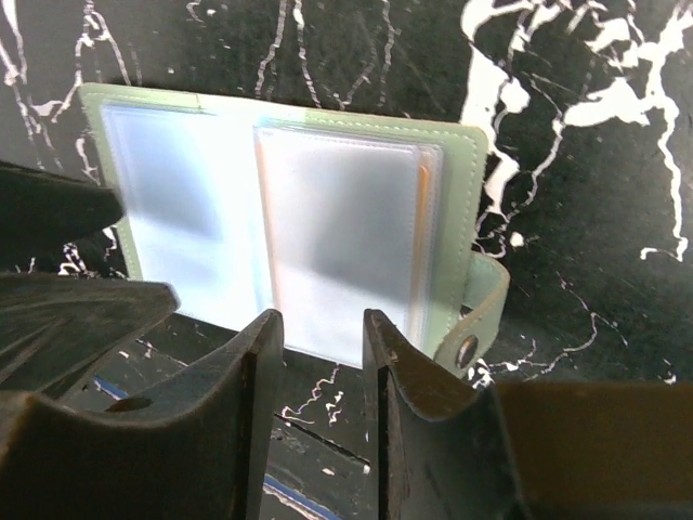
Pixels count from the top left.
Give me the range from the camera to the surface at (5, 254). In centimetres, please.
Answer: 17 cm
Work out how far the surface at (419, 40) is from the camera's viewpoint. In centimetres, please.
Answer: 13 cm
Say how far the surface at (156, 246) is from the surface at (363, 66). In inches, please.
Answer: 5 in
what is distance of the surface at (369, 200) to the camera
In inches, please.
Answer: 6 in
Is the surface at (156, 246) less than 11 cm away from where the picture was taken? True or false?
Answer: false
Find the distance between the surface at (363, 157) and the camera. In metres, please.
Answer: 0.15 m
